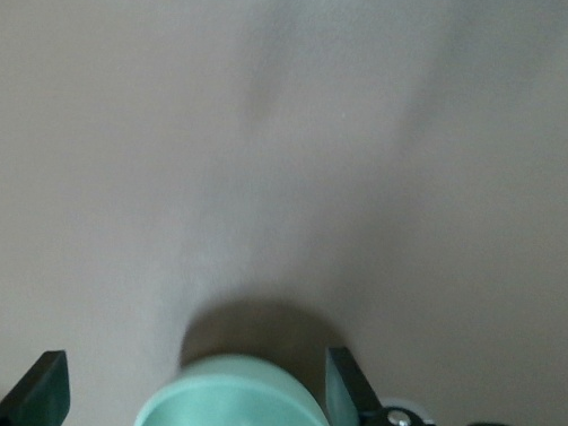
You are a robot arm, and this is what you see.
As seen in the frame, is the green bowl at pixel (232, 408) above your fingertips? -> No.
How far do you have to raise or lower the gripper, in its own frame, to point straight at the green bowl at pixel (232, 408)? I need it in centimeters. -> The gripper's vertical error to the green bowl at pixel (232, 408), expressed in its own frame, is 10.6 cm down.
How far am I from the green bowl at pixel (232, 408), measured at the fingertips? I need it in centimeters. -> The separation between the fingertips and the green bowl at pixel (232, 408) measures 16.9 cm.
